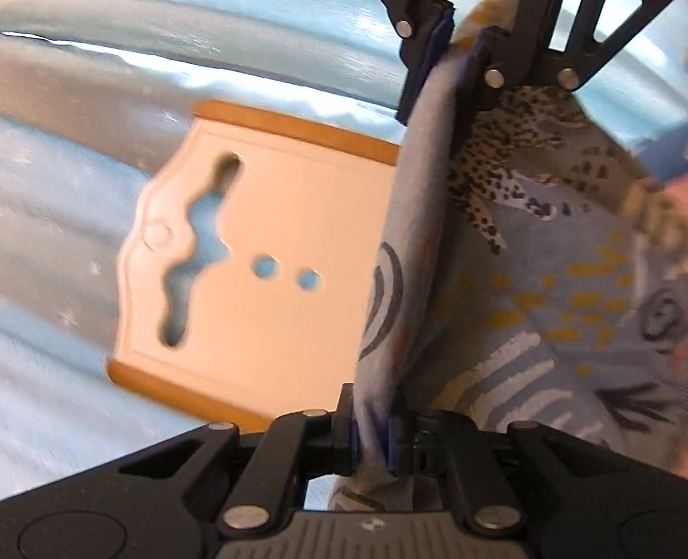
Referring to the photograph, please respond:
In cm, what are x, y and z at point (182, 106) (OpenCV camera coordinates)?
(-20.8, -22.0, 48.9)

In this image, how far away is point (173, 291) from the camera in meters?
0.476

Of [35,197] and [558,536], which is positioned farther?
[35,197]

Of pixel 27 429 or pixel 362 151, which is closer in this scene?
pixel 27 429

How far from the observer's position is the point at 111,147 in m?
0.477

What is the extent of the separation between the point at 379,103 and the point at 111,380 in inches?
18.72

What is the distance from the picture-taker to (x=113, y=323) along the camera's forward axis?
457mm

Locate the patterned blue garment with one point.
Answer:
(531,292)

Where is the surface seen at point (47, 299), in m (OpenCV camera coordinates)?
(-0.375, 0.022, 0.445)

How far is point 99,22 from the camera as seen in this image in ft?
1.530

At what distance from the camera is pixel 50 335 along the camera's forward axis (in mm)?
431

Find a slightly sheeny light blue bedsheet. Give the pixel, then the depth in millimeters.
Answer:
[35, 212], 463 millimeters

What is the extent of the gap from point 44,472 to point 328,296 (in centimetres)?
40.2

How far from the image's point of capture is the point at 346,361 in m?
0.499

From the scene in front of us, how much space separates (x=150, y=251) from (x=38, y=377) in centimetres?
21.0

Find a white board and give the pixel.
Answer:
[289, 212]

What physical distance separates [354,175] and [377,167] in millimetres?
33

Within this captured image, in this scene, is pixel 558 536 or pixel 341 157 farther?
pixel 341 157

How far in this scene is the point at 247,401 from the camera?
486 millimetres

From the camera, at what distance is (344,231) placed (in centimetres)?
53.0
